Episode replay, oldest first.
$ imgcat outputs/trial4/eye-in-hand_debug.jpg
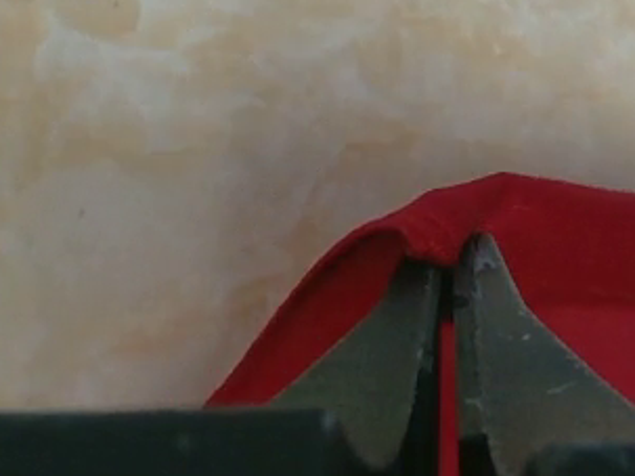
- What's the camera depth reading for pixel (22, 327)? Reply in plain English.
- Around 26.5 centimeters.
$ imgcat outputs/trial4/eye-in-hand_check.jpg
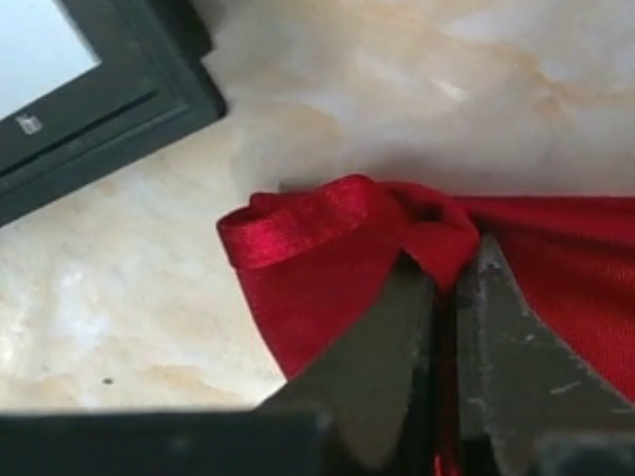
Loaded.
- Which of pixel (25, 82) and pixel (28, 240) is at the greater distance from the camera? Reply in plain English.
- Pixel (28, 240) sits farther back.
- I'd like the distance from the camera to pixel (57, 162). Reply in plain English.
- 14.8 centimeters or so.
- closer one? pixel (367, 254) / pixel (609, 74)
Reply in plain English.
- The nearer one is pixel (609, 74).
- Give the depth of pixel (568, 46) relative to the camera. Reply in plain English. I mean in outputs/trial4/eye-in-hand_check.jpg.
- Roughly 12.8 centimeters.
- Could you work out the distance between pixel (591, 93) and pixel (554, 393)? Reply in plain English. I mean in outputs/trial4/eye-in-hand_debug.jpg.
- 30.3 centimeters or so.
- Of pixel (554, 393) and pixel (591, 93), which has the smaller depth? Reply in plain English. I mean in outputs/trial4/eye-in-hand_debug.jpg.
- Pixel (554, 393), it seems.
